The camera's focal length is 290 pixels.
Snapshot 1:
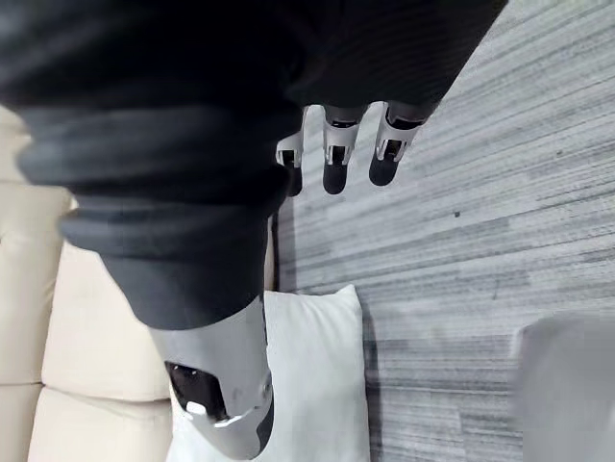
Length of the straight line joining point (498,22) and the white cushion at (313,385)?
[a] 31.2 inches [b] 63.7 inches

[a] 31.2 inches

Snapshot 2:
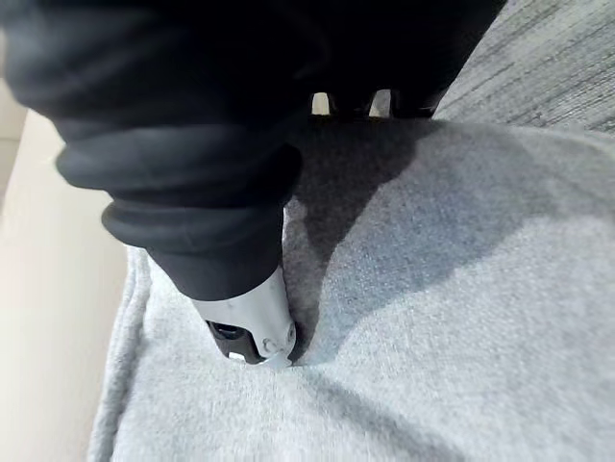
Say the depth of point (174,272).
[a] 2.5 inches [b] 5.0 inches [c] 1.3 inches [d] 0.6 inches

[a] 2.5 inches

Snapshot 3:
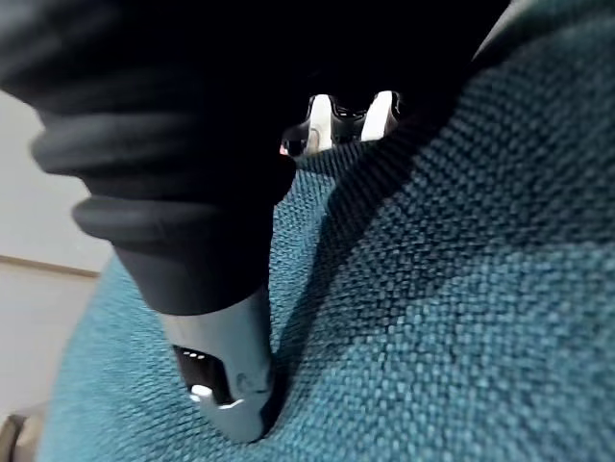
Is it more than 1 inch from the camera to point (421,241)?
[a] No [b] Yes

[b] Yes

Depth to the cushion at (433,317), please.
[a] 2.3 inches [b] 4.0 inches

[a] 2.3 inches

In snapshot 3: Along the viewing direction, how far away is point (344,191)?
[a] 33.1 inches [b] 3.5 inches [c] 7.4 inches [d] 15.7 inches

[b] 3.5 inches

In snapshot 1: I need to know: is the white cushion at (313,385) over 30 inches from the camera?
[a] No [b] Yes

[a] No

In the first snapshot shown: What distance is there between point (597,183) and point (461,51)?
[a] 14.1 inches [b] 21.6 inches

[b] 21.6 inches

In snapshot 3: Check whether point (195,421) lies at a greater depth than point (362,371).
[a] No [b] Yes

[b] Yes

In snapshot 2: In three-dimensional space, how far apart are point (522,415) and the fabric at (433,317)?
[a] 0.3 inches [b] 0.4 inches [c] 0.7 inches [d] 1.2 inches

[d] 1.2 inches

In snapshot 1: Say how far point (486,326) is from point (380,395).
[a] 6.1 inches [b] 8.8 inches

[b] 8.8 inches

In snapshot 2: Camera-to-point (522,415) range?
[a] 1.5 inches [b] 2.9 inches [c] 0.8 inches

[b] 2.9 inches

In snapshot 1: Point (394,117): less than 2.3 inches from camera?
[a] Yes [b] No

[b] No

